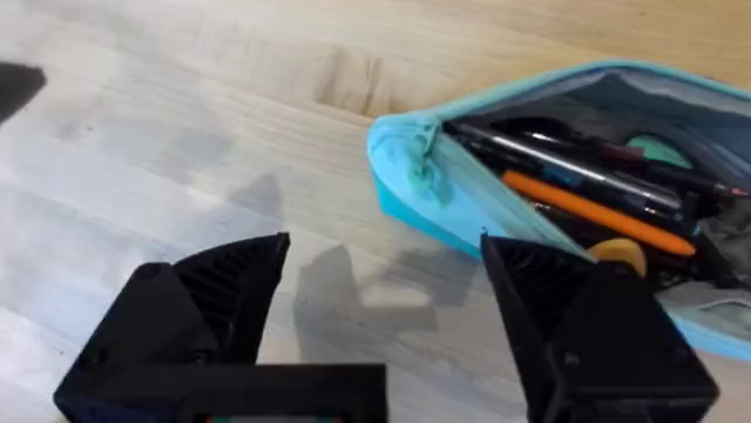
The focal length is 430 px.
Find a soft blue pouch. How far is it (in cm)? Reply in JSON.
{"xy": [469, 212], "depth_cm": 23.9}
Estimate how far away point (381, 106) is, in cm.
31.4
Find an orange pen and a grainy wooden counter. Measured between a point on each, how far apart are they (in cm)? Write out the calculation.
Orange pen: pixel (599, 212), depth ≈ 24.0 cm
Grainy wooden counter: pixel (176, 131), depth ≈ 33.7 cm
Gap across the image ≈ 28.9 cm
Depth gap = 33.7 − 24.0 = 9.7 cm
Straight-line distance = √(gap across the image² + depth gap²) = √(28.9² + 9.7²) = 30.5 cm
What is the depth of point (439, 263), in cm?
29.0
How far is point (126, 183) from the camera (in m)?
0.34
